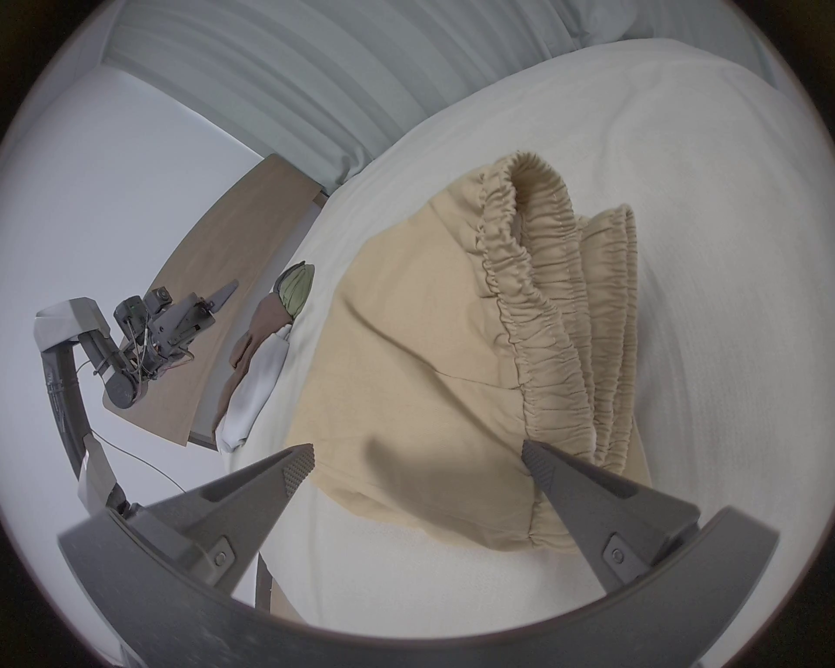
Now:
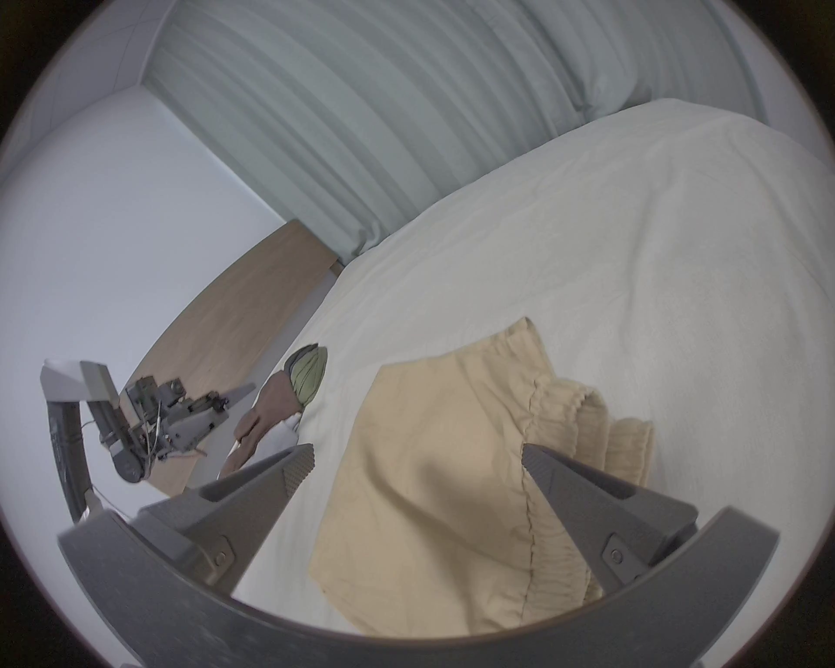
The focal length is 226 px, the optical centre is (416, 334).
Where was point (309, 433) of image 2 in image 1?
[299, 337]
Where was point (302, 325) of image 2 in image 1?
[290, 255]
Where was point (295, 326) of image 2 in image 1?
[282, 257]
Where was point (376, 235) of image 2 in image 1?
[360, 161]
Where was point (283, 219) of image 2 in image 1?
[261, 156]
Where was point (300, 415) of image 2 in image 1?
[290, 326]
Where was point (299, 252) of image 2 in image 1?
[281, 186]
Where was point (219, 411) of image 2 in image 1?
[205, 316]
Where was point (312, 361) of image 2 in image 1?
[299, 275]
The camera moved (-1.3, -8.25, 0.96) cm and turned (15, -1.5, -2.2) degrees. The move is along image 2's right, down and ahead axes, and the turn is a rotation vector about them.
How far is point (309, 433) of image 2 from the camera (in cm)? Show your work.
Match in image 1: (299, 337)
Lens distortion: too large to triangulate
Depth by eye ≈ 37.1 cm
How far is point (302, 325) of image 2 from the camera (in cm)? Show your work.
Match in image 1: (290, 255)
Lens distortion: too large to triangulate
Depth by eye ≈ 110.0 cm
